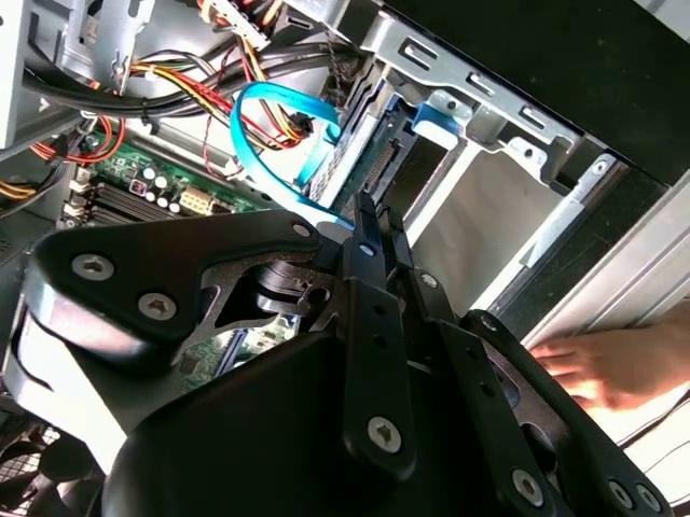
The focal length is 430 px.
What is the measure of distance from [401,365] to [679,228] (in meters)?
0.397

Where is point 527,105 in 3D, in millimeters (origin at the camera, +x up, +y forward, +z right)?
(51, 141, 61)

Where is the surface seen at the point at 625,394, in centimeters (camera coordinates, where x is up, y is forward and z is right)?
(-12.5, 38.0, 25.4)

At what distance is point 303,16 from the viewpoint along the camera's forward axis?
207 millimetres

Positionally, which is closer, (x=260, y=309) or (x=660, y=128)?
(x=260, y=309)

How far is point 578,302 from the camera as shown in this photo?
0.400 metres

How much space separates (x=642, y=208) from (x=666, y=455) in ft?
1.553

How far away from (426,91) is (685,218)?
0.331 metres

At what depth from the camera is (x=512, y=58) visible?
0.129 metres

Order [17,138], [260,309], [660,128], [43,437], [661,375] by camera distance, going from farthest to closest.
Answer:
[661,375]
[43,437]
[17,138]
[660,128]
[260,309]

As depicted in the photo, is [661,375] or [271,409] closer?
[271,409]

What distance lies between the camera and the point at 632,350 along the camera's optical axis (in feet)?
1.300

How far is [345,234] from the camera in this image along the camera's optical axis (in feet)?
0.433

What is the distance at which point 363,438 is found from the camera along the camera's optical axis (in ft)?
0.203

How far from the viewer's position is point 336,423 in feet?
0.216

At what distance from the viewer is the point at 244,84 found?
0.232m

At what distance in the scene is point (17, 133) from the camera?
217 millimetres

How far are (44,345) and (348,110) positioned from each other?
19.8cm

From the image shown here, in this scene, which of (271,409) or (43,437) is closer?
(271,409)

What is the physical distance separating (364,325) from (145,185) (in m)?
0.272

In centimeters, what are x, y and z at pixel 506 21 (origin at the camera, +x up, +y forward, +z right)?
(6.9, 12.4, 4.8)

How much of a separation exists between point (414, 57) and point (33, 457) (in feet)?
1.319

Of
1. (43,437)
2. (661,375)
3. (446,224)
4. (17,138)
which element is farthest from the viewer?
(661,375)
